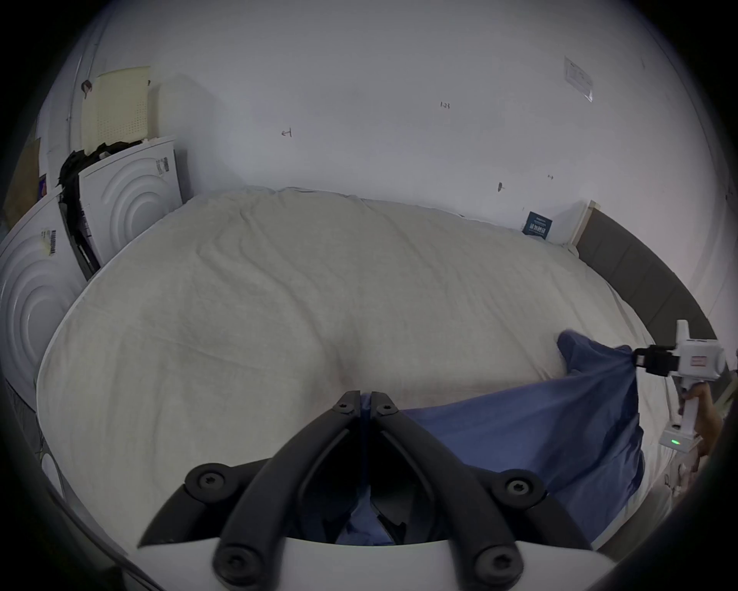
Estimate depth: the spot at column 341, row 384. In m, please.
0.249 metres

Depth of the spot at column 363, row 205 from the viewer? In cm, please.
73.7 centimetres

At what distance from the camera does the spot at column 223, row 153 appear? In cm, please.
76.2 centimetres

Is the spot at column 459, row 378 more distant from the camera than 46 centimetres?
nope

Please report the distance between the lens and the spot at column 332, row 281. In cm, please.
38.7 centimetres

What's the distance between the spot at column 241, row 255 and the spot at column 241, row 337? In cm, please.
21.8 centimetres

